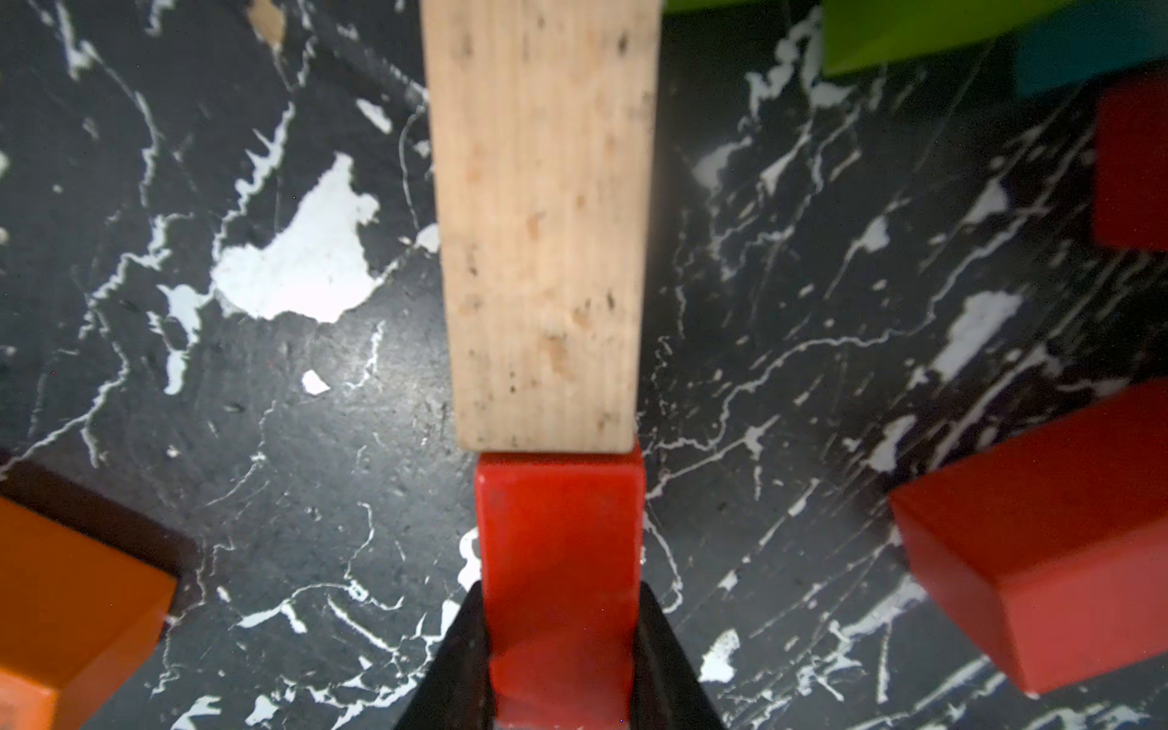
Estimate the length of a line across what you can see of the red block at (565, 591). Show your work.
Real size ~ 2.6 cm
Endpoints: (482, 594), (639, 589)
Apparent size = sqrt((639 - 482)**2 + (594 - 589)**2) = 157 px
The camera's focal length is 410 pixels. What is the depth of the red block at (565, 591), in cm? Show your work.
Depth = focal length * real size / apparent size = 410 * 2.6 / 157 = 6.8 cm
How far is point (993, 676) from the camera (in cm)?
11.6
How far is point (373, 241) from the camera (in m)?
0.08
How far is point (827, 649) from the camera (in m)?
0.11
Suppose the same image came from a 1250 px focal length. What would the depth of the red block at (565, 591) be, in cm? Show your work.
Depth = focal length * real size / apparent size = 1250 * 2.6 / 157 = 20.7 cm
